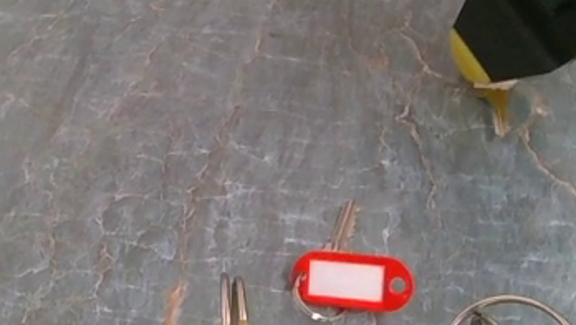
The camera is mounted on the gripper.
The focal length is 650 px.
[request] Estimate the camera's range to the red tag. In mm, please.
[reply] Looks like 264 millimetres.
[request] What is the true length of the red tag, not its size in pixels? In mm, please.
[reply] Around 50 millimetres, longest side.
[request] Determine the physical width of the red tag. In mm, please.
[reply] 23 millimetres or so.
